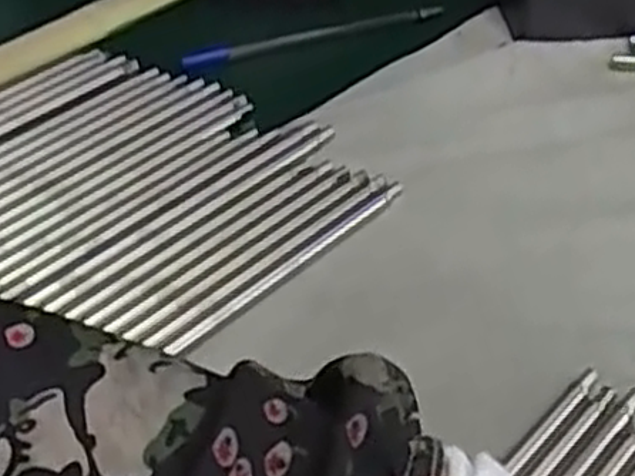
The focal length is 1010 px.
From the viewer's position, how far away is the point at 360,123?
46.9 cm

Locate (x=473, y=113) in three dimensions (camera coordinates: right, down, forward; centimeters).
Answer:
(7.2, -5.8, 46.3)

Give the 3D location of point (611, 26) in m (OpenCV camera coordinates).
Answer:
(0.154, -0.111, 0.520)

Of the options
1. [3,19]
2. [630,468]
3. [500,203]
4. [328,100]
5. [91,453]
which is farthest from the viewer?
[3,19]

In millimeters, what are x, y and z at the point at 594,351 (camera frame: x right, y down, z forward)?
(100, 41, 365)

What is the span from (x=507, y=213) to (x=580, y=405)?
0.11 metres

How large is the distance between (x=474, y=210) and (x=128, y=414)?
218 mm

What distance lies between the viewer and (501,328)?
0.38 m

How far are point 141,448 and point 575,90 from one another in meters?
0.31

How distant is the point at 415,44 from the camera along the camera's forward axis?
1.708 feet

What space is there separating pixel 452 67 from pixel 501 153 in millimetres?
58

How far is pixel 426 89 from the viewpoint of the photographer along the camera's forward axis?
479mm

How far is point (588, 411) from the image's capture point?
0.34 meters

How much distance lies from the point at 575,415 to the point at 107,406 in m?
0.16

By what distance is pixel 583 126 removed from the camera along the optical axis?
1.509 ft

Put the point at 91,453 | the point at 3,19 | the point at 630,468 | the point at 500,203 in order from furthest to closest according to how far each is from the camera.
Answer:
the point at 3,19, the point at 500,203, the point at 630,468, the point at 91,453

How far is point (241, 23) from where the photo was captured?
1.765ft

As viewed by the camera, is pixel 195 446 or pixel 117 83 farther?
pixel 117 83

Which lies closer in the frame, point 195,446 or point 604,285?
point 195,446

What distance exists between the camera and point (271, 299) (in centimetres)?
38.8

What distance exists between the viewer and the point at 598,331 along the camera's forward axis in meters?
0.38

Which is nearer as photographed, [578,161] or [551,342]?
[551,342]

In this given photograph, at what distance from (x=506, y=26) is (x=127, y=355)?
1.077 feet
